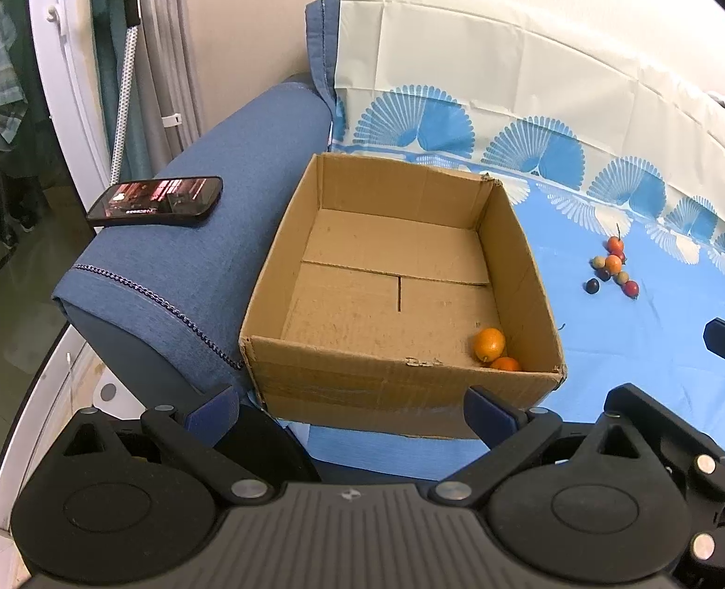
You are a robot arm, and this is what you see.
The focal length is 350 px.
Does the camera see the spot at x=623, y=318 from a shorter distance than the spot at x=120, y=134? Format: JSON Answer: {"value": true}
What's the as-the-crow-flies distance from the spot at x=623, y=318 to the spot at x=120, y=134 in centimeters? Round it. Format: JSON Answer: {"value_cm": 103}
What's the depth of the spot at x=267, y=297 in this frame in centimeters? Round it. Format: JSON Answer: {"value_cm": 32}
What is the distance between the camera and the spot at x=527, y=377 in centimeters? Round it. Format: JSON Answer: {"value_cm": 26}
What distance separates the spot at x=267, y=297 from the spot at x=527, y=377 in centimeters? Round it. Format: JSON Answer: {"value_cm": 24}
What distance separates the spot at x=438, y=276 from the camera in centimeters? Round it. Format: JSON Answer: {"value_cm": 47}
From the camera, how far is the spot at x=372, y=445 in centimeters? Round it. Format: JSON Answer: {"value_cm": 34}
